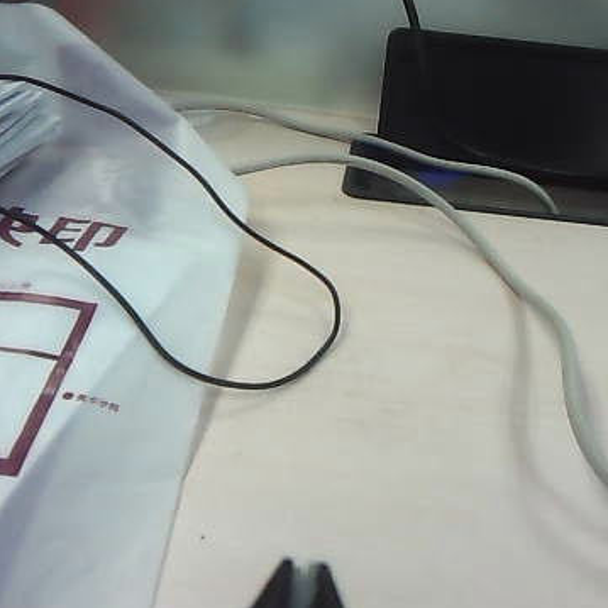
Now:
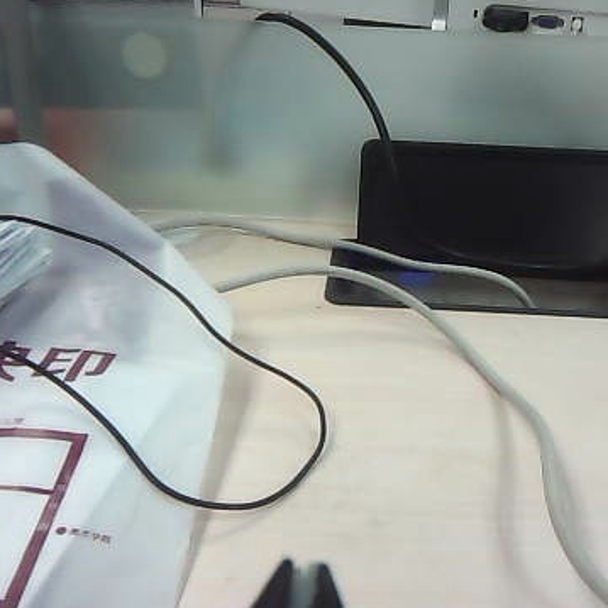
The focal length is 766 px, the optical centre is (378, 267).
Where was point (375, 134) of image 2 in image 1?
[404, 22]
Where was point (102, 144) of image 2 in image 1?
[116, 16]
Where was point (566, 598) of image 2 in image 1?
[578, 496]
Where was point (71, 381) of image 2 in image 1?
[81, 251]
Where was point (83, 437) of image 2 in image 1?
[93, 307]
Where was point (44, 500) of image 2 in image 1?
[51, 365]
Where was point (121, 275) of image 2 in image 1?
[134, 149]
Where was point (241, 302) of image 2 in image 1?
[257, 187]
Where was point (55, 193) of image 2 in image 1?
[66, 58]
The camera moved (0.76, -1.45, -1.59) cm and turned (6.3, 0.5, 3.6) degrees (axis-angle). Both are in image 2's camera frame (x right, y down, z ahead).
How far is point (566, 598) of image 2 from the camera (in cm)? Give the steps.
In image 1: (578, 496)
Lens distortion: small
Corrected for the turn = (578, 496) rotated by (-6.3, -0.5, -3.6) degrees = (596, 577)
Shift in x = 596 - 566 = 30 px
Pixels from centre = 596 - 378 = 218 px
Depth = (focal length * move right - pixels from centre * move ahead) / shift = (766 * 0.76 - 218 * (-1.59)) / 30 = (582.16 - (-346.62)) / 30 = 928.78 / 30 = 31.0 cm
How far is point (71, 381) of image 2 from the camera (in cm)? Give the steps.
In image 1: (81, 251)
Lens distortion: small
Corrected for the turn = (81, 251) rotated by (-6.3, -0.5, -3.6) degrees = (74, 355)
Shift in y = 355 - 381 = -26 px
Pixels from centre = 355 - 267 = 88 px
Depth = (focal length * move down - pixels from centre * move ahead) / shift = (766 * (-1.45) - 88 * (-1.59)) / (-26) = (-1110.7 - (-139.92)) / (-26) = -970.78 / (-26) = 37.3 cm
